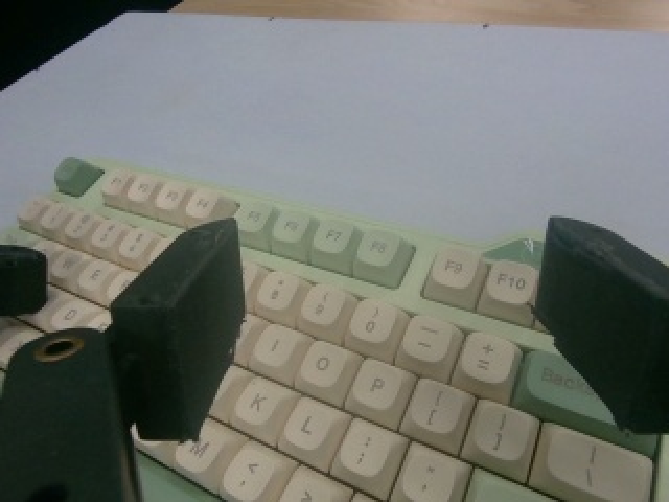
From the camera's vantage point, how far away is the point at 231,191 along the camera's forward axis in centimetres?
21.4

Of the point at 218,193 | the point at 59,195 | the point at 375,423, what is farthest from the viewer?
the point at 59,195

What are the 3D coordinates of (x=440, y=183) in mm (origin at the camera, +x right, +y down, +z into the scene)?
(56, -36, 236)

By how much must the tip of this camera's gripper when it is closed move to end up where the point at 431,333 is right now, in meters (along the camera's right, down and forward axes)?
(0.016, 0.019, 0.030)

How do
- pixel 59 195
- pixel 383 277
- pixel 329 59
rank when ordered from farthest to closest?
pixel 329 59
pixel 59 195
pixel 383 277

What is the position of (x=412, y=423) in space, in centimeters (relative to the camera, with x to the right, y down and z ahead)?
(2.3, 5.0, 13.0)

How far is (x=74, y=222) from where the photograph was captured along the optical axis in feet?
0.717

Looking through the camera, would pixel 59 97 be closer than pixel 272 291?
No

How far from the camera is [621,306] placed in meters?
0.073

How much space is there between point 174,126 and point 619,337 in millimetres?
319

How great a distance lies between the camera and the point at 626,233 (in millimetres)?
192

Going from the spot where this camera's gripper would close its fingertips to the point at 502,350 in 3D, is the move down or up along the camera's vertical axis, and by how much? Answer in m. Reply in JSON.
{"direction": "down", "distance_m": 0.023}

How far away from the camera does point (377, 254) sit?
0.163m

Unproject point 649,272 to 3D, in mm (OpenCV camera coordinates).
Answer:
(52, 4, 72)

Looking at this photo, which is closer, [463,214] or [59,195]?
[463,214]

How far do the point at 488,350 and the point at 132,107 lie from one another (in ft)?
1.099

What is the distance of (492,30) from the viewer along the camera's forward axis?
32.5cm

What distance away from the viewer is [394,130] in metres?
0.272

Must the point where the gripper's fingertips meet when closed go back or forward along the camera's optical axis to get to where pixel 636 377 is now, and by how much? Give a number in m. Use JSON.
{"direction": "back", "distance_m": 0.041}

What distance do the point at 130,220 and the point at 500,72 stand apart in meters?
0.238

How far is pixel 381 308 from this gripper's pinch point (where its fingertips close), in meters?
0.041

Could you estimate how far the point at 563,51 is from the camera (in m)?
0.290

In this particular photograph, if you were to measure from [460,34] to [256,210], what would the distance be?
23.6 centimetres

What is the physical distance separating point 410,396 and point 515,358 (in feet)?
0.108

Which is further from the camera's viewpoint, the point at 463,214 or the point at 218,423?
the point at 463,214

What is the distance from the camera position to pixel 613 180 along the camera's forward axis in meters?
0.212

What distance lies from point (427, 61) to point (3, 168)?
0.315 m
